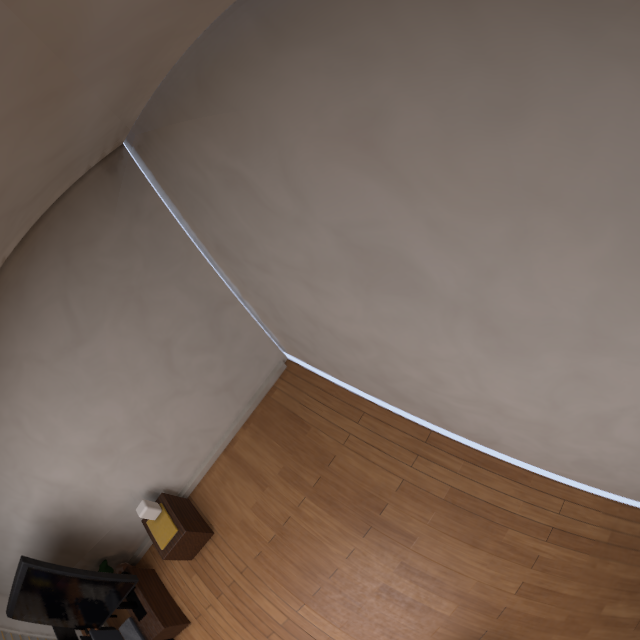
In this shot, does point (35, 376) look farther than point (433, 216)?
Yes

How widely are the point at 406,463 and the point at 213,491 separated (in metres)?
2.171

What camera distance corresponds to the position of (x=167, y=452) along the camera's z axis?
2365mm

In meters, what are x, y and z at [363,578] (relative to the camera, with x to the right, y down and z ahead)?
(0.371, 2.206, 1.568)

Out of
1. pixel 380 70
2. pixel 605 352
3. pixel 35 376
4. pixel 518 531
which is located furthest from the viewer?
pixel 518 531

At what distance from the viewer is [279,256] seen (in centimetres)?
152.0

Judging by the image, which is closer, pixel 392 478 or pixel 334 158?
pixel 334 158

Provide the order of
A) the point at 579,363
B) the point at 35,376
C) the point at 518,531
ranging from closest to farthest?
the point at 579,363 < the point at 35,376 < the point at 518,531

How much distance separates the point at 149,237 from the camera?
1792mm

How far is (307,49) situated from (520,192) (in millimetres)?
659

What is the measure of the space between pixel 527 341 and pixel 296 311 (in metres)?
1.573

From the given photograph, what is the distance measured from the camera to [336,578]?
1630 mm

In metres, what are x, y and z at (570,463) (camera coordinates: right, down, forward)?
(1.838, 1.053, 1.196)

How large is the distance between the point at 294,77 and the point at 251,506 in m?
3.251

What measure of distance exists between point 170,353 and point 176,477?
1.589 m

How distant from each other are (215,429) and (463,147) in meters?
3.248

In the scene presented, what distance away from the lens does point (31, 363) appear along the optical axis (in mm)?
1211

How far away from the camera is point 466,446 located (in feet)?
6.624

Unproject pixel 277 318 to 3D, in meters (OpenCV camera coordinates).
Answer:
(-0.394, -0.014, 2.509)

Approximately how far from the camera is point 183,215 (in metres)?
1.896

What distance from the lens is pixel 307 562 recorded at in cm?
180.3

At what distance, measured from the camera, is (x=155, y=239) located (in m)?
1.836

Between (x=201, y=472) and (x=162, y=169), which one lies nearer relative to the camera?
(x=162, y=169)
